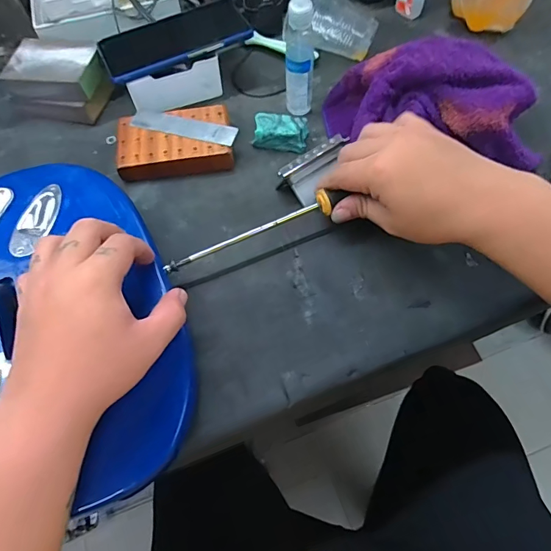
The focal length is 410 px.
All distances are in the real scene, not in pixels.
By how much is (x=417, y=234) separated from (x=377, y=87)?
0.171 m

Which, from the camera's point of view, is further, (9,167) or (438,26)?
(438,26)

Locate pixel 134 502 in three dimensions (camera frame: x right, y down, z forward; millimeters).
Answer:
(-348, 560, 973)

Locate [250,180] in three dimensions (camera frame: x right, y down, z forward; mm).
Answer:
(-27, -103, 448)

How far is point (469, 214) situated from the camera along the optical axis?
312 mm

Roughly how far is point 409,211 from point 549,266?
0.105 meters

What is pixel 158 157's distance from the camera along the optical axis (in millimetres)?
434

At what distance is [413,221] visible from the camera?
0.332 m

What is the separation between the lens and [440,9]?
1.819 ft

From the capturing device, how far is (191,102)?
0.499 meters

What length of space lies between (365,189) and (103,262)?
0.700 ft

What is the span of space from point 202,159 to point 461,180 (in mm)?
257

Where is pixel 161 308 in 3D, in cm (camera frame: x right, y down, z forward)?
(-8.6, 2.5, 30.5)

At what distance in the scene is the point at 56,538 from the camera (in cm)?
23.5

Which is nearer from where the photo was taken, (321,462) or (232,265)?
(232,265)

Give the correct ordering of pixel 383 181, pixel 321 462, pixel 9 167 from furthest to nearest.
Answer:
pixel 321 462
pixel 9 167
pixel 383 181

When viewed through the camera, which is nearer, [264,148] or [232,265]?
[232,265]

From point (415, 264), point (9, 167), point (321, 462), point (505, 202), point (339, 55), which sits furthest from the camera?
point (321, 462)

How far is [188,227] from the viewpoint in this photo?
42.1 centimetres

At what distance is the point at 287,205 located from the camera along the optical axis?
1.399 feet

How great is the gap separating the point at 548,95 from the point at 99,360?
54.7cm

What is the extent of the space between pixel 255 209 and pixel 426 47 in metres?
0.233

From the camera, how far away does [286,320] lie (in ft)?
1.206
